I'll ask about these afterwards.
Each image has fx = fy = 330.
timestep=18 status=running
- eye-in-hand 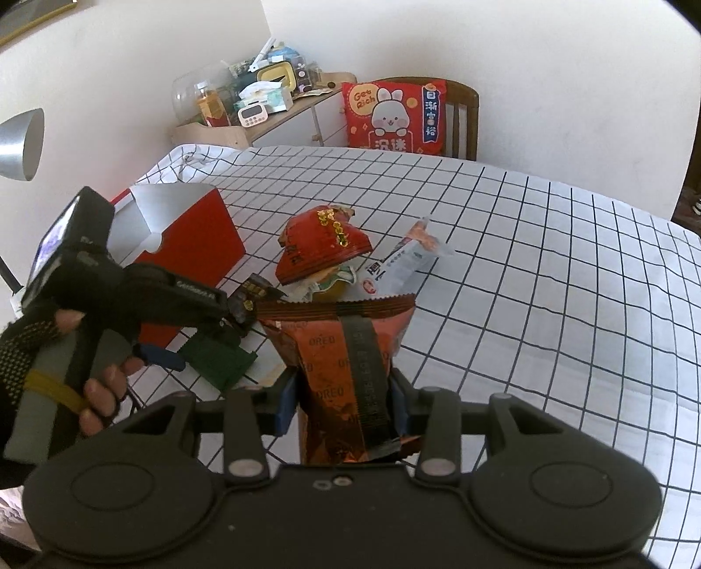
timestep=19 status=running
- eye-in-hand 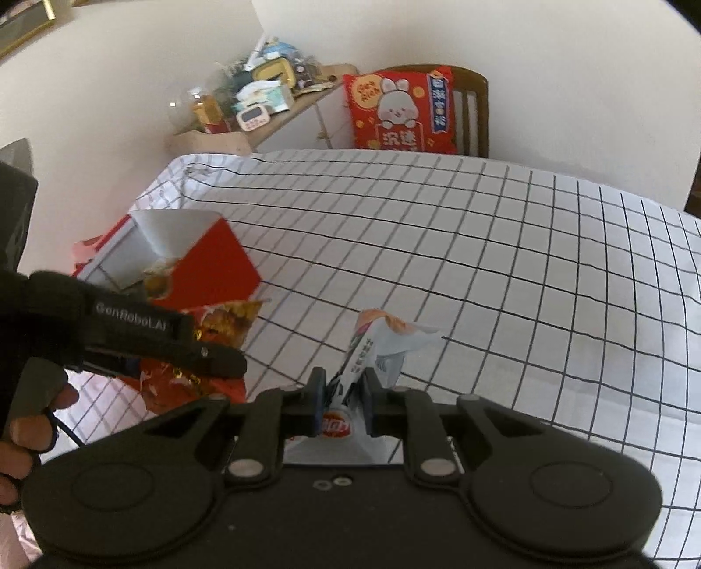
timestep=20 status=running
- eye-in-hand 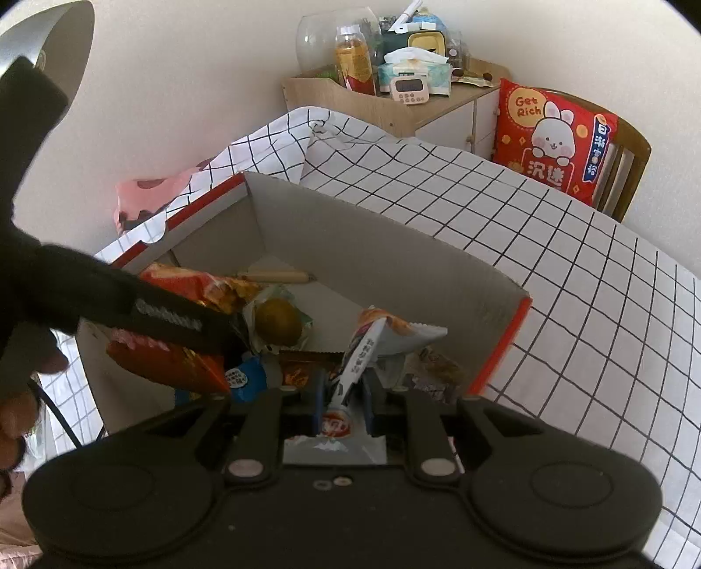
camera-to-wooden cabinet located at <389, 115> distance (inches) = 20.1
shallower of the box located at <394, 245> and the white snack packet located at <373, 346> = white snack packet
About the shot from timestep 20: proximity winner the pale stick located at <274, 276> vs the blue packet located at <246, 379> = blue packet
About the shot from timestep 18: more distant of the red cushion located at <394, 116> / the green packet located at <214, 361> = red cushion
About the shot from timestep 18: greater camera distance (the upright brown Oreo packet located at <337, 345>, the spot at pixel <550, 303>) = spot at pixel <550, 303>
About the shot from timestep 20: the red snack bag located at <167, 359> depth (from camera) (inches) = 6.7
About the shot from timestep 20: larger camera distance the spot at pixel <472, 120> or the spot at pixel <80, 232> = spot at pixel <472, 120>
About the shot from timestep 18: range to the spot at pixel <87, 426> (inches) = 5.4
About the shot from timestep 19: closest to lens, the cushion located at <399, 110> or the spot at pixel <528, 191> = spot at pixel <528, 191>
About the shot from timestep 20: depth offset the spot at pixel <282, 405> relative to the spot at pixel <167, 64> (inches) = -13.3
